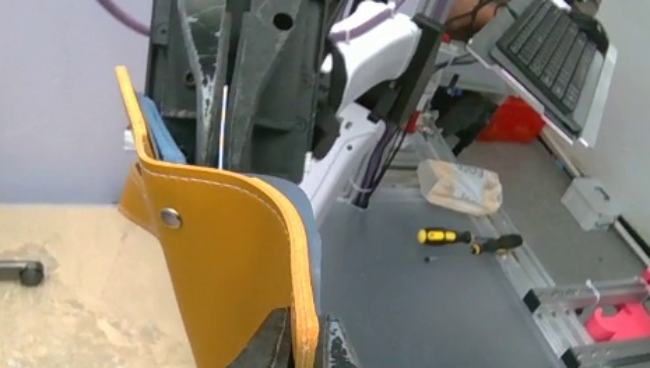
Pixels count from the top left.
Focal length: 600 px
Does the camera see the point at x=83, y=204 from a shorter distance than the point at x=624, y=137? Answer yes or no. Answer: yes
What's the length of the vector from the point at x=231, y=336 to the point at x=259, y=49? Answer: ~10.1 centimeters
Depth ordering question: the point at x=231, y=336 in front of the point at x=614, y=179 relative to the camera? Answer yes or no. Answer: yes
